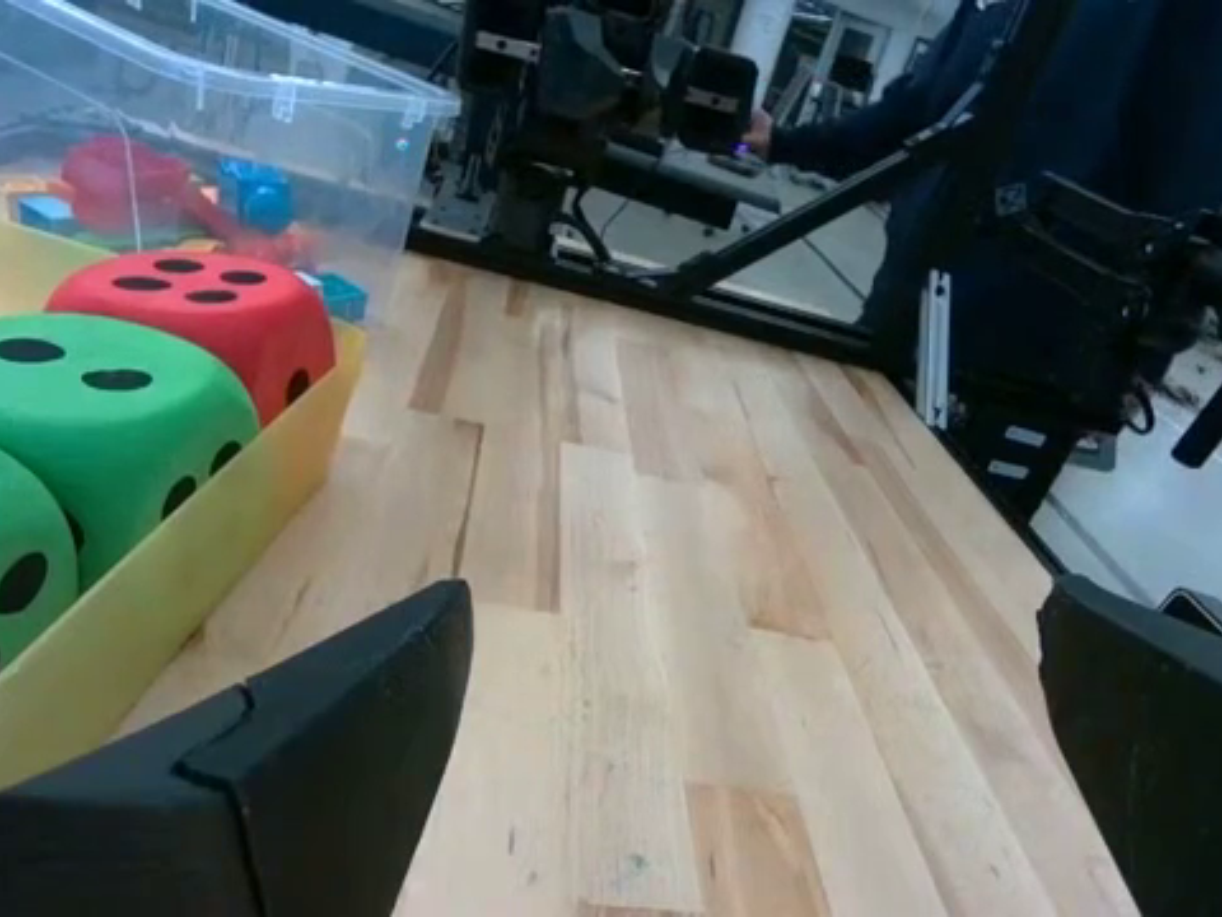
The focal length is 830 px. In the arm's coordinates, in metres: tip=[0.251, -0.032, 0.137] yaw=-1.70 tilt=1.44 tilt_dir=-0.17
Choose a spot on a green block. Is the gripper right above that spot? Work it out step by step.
Green block: at (100, 398)
Going straight down, the gripper lands: below the image
Offset right in the image ≈ -0.160 m
Offset up in the image ≈ 0.126 m
Image right, in the arm's axes = (cos(yaw), sin(yaw)) = (cos(-1.70), sin(-1.70)) = (-0.129, -0.992)
Image up, in the arm's axes = (-sin(yaw), cos(yaw)) = (0.992, -0.129)
Move = offset right * image right + offset up * image up = -0.160 * (-0.129, -0.992) + 0.126 * (0.992, -0.129) = (0.146, 0.142) m
New position = tip + move = (0.251, -0.032) + (0.146, 0.142) = (0.397, 0.110) m
Length of the move = sqrt(0.146^2 + 0.142^2) = 0.204 m
Lined up (within 0.02 m)? 0.204 >= 0.02, so no
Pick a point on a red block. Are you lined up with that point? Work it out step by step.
Red block: at (225, 301)
Going straight down, the gripper lands: below the image
Offset right in the image ≈ -0.161 m
Offset up in the image ≈ 0.203 m
Image right, in the arm's axes = (cos(yaw), sin(yaw)) = (cos(-1.70), sin(-1.70)) = (-0.129, -0.992)
Image up, in the arm's axes = (-sin(yaw), cos(yaw)) = (0.992, -0.129)
Move = offset right * image right + offset up * image up = -0.161 * (-0.129, -0.992) + 0.203 * (0.992, -0.129) = (0.222, 0.134) m
New position = tip + move = (0.251, -0.032) + (0.222, 0.134) = (0.473, 0.102) m
Length of the move = sqrt(0.222^2 + 0.134^2) = 0.259 m
Lined up (within 0.02 m)? 0.259 >= 0.02, so no
